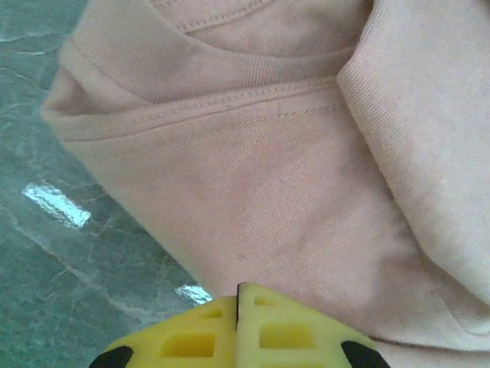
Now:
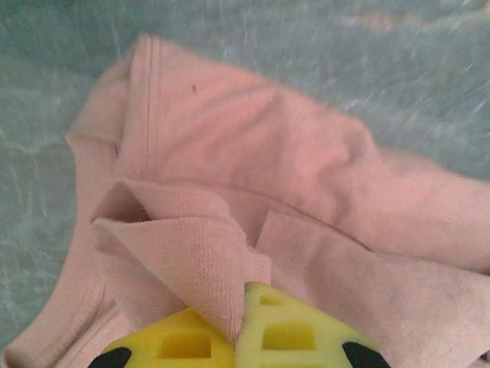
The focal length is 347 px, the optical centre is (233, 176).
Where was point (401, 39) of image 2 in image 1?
out of view
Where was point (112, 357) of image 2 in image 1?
on the gripper
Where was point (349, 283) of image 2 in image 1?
out of view
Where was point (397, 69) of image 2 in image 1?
out of view
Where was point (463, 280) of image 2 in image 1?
out of view
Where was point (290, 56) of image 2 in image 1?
out of view
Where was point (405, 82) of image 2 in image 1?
out of view
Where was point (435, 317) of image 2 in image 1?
out of view
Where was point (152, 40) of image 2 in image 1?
out of view
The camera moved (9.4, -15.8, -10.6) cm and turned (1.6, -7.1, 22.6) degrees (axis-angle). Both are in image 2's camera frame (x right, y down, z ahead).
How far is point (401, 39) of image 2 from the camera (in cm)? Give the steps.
Match in image 1: out of view, so can't triangulate
Estimated depth ≈ 20.9 cm
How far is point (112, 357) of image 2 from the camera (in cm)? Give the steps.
Match in image 1: it moves with the camera, so can't triangulate
Estimated depth ≈ 6.1 cm
